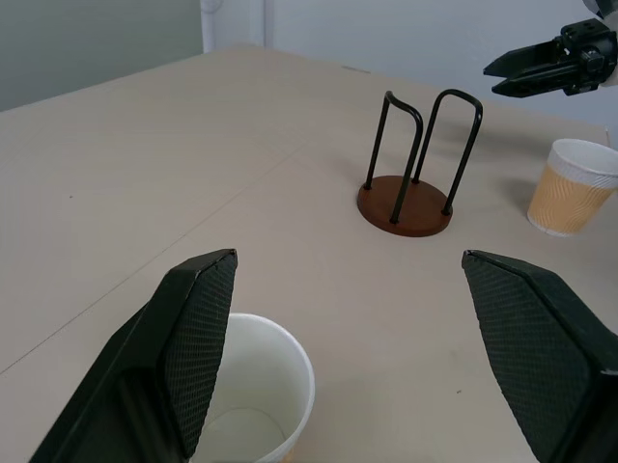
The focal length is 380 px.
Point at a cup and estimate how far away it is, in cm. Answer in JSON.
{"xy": [580, 176], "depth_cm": 34.8}
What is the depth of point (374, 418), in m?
0.24
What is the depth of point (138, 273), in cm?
32.8
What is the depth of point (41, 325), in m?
0.28
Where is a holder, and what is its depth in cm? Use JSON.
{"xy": [421, 212], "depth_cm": 39.9}
